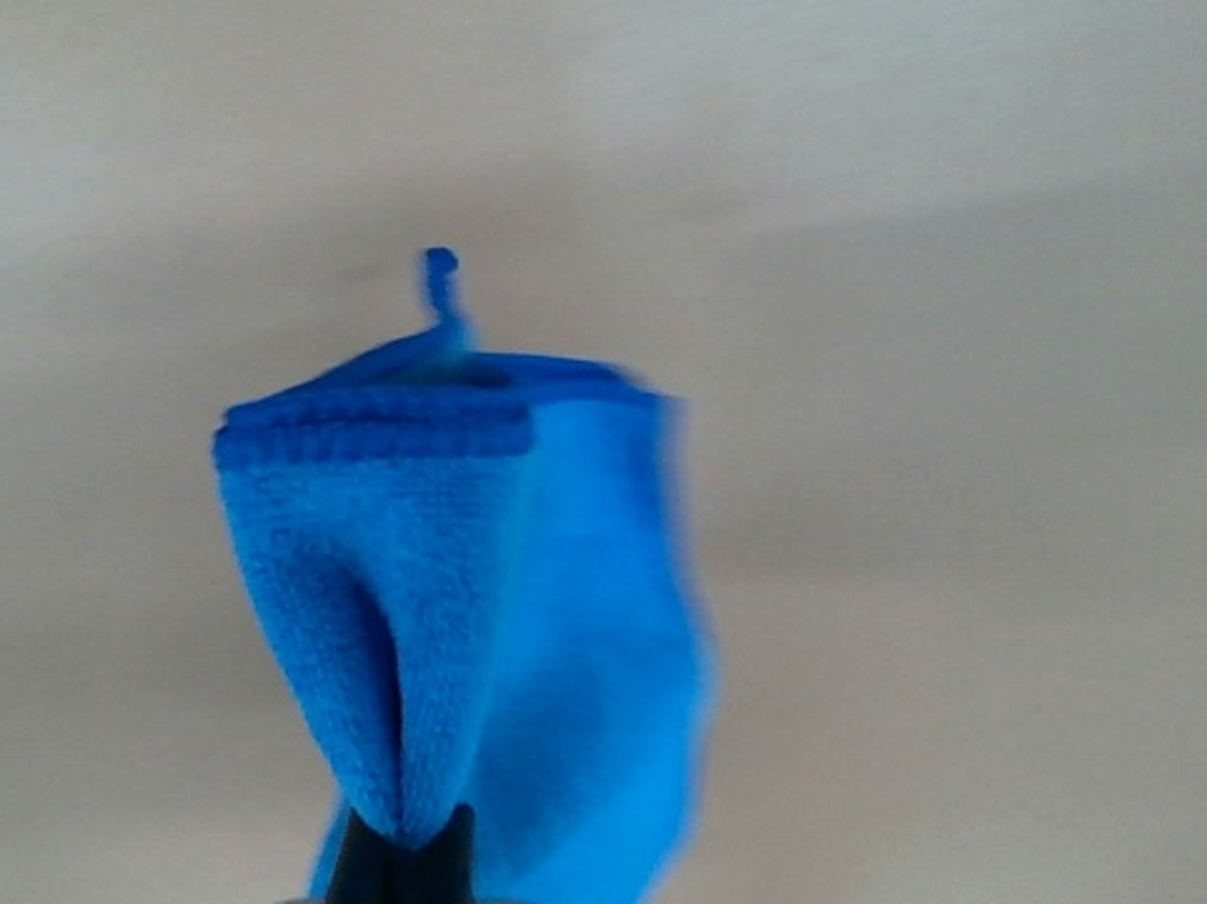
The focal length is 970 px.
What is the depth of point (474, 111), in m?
0.35
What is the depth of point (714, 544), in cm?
39.6
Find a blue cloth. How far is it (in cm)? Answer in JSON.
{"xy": [454, 522], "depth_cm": 14.1}
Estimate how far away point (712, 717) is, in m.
0.43
